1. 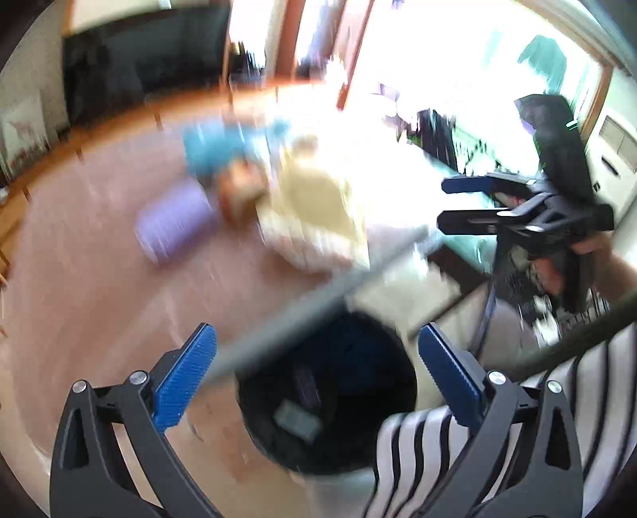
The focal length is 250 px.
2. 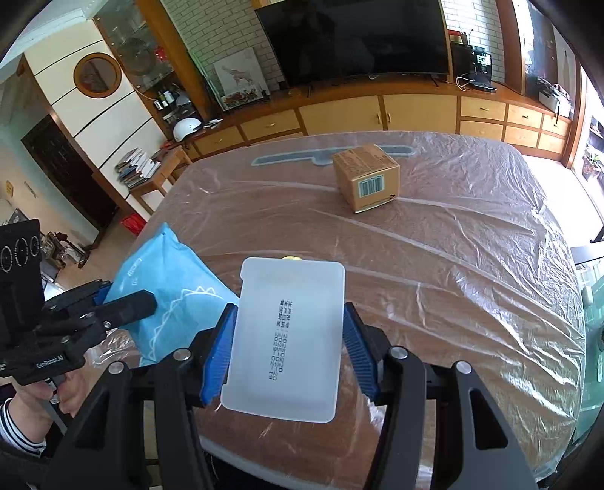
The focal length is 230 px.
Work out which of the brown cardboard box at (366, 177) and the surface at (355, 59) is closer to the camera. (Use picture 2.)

brown cardboard box at (366, 177)

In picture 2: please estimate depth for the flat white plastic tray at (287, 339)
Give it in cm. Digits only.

10.6

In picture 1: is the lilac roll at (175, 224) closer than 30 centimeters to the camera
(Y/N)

Y

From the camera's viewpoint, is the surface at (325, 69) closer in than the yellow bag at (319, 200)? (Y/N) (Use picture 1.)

N

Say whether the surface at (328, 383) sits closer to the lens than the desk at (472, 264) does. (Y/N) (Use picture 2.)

Y

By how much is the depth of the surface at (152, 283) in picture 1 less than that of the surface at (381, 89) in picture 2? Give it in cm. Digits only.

95.4

